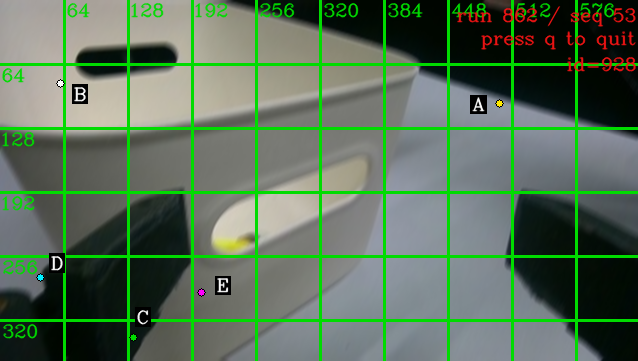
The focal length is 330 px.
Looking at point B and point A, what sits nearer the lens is point B.
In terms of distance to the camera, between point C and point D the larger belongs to point D.
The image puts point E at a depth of 14 cm.
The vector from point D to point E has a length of 16 cm.
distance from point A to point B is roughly 63 cm
